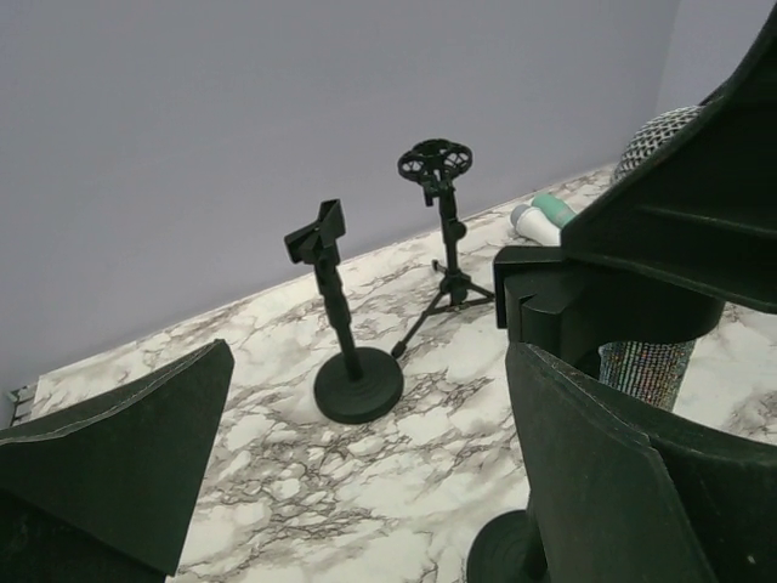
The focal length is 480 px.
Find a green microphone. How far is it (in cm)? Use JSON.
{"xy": [554, 209], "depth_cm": 75.1}
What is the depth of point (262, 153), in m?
0.65
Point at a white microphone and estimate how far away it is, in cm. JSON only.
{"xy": [529, 224], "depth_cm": 74.1}
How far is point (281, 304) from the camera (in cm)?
72.8
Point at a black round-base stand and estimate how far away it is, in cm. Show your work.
Location: (349, 401)
Endpoints: (315, 385), (403, 385)
Size in pixels = 403 - 315 = 88 px
Physical size ≈ 10.7 cm
Depth = focal length × physical size / size in pixels = 480 × 10.7 / 88 = 58.4 cm
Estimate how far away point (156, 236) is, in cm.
65.2
